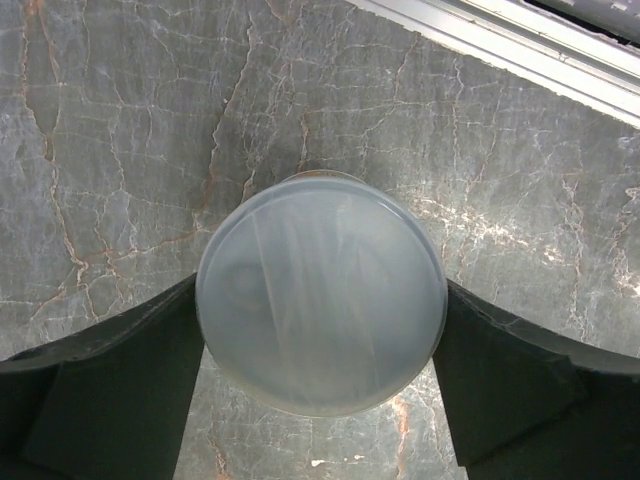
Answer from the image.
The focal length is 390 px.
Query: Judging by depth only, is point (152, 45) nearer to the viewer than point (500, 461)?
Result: no
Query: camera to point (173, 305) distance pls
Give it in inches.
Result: Point (173, 305) is at a depth of 4.5 inches.
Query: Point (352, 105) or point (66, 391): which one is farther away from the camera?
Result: Of the pair point (352, 105) and point (66, 391), the one farther out is point (352, 105).
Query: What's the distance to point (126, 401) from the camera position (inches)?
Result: The estimated depth of point (126, 401) from the camera is 3.4 inches.
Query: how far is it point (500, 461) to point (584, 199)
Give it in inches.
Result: The Euclidean distance from point (500, 461) to point (584, 199) measures 6.2 inches.
